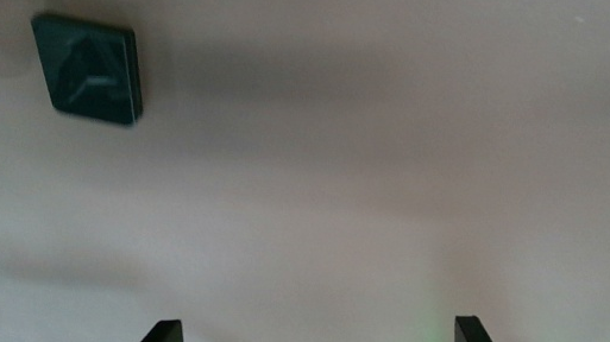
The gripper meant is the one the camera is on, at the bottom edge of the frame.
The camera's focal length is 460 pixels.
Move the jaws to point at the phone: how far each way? 190 millimeters left, 105 millimeters up
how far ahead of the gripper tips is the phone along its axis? ~206 millimeters
